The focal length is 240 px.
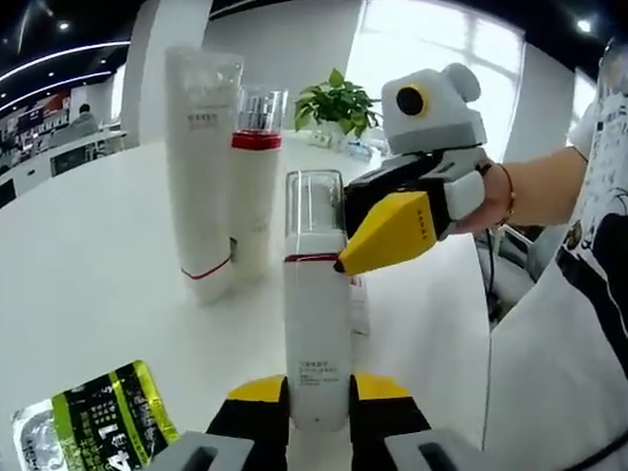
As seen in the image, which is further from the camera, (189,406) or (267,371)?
(267,371)

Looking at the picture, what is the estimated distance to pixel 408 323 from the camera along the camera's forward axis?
20.0cm

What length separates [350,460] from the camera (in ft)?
0.304

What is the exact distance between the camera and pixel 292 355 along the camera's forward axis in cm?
9.2

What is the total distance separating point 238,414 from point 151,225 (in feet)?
0.955

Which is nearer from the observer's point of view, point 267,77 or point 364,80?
point 364,80

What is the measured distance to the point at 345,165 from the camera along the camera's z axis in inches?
29.35

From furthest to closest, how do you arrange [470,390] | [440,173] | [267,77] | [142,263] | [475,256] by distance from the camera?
[267,77] > [475,256] > [142,263] > [470,390] > [440,173]

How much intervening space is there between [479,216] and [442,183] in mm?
97

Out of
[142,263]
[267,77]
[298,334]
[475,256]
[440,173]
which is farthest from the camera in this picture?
[267,77]

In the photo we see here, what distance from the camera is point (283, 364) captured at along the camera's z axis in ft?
0.483

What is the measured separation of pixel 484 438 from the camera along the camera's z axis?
3.84 inches

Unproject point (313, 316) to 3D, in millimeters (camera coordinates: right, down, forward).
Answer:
(0, 33, 94)

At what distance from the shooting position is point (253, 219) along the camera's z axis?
0.187 metres

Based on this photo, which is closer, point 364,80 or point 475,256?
point 475,256

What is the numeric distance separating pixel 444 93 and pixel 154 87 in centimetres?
270.6

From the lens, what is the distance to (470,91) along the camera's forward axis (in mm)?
132

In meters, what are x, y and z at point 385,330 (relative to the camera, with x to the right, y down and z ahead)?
(0.062, 0.080, 0.189)

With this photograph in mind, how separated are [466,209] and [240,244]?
16.5 centimetres

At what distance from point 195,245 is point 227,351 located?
0.251ft

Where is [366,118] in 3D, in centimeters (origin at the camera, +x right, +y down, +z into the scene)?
(23.6, -54.1, 100.2)

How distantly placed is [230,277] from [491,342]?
27.1 centimetres

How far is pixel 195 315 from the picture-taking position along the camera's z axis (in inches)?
6.60
